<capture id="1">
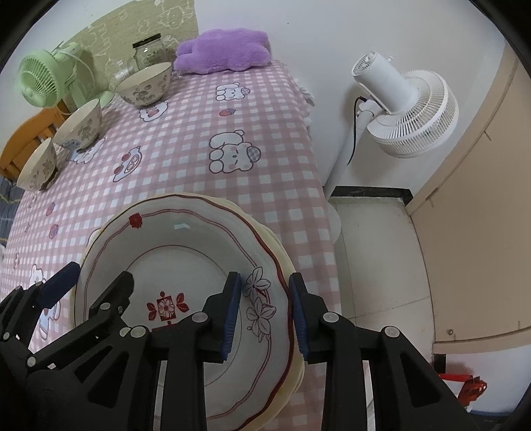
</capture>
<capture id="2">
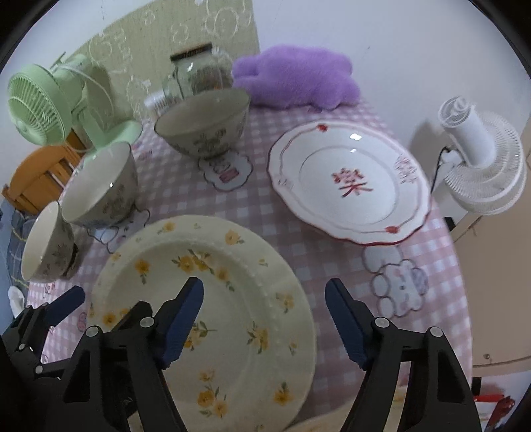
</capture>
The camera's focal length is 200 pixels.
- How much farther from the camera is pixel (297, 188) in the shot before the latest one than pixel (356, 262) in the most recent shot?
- 0.043 metres
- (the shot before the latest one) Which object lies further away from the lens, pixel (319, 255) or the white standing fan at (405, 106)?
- the white standing fan at (405, 106)
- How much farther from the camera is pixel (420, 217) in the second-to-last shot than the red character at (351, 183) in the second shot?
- 0.693 metres
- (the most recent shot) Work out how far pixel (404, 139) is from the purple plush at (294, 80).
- approximately 0.393 metres
